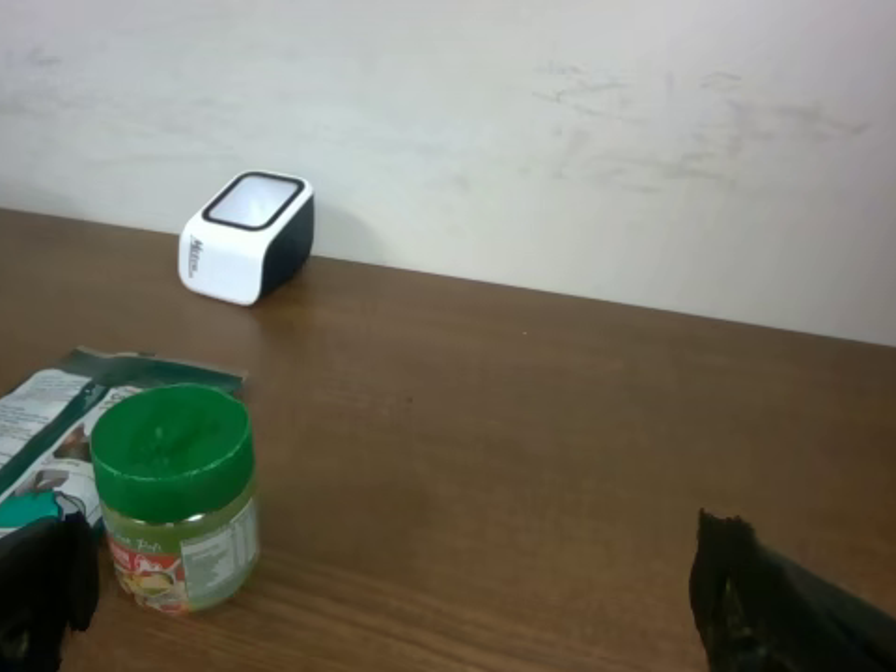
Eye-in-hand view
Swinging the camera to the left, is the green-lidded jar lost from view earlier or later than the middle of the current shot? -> later
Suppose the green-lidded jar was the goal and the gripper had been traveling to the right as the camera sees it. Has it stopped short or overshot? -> overshot
